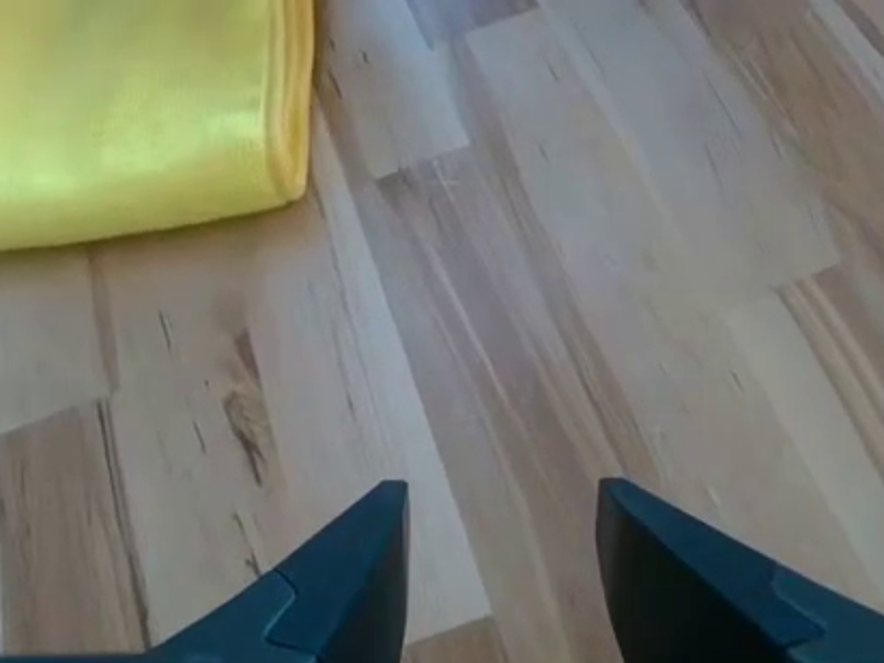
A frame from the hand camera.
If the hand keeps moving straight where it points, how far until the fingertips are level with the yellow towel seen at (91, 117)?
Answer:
about 153 mm
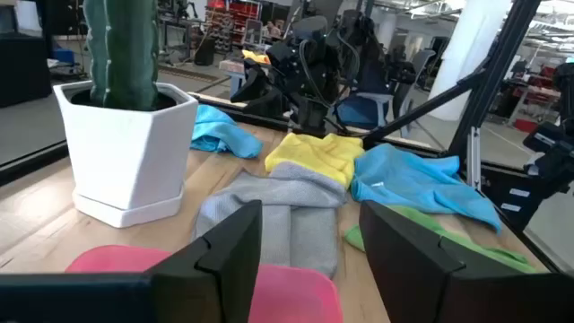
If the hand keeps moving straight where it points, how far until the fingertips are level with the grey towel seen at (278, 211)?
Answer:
about 245 mm
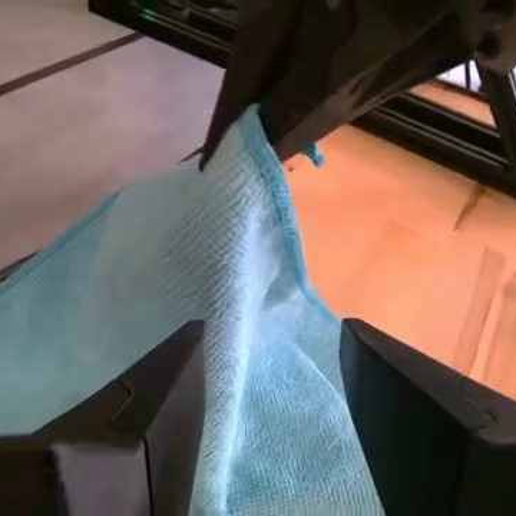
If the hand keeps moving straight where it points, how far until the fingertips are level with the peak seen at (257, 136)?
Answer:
about 49 mm
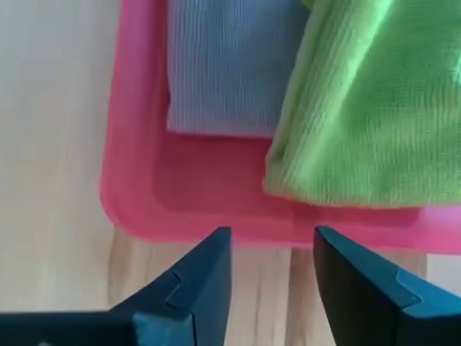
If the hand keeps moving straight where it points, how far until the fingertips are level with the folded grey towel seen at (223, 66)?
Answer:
about 98 mm
